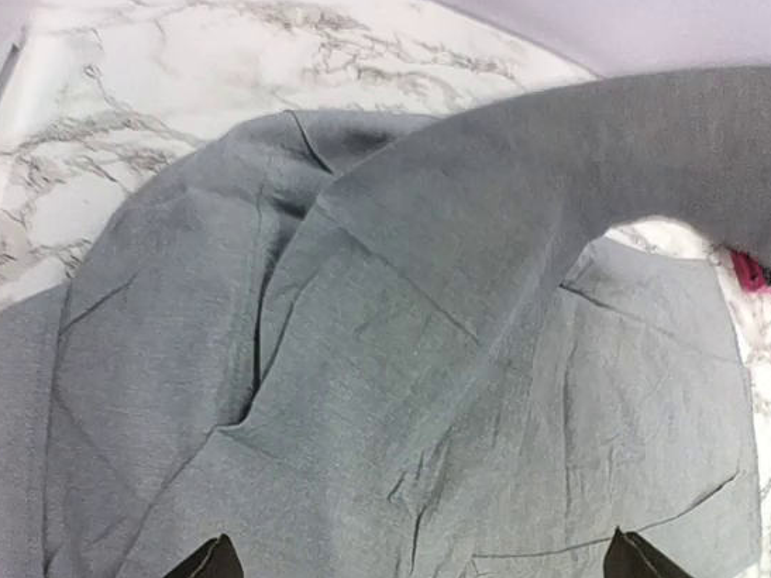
**Question for the scene: gripper goes 10 in ahead in its facing direction — is the grey cloth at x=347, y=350 still beyond it? (yes/no)**
No.

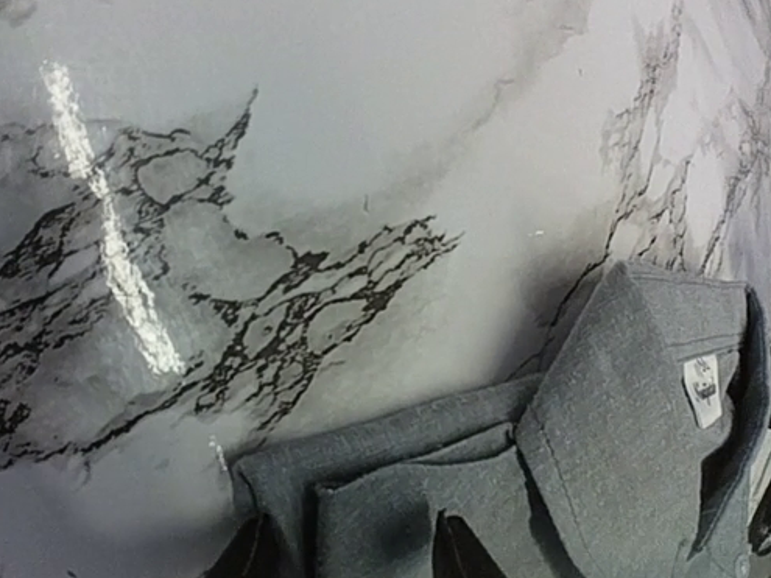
**Question for the scene: gripper goes 2 in ahead in its facing direction — is the cloth at x=594, y=472 still beyond it? (yes/no)**
No.

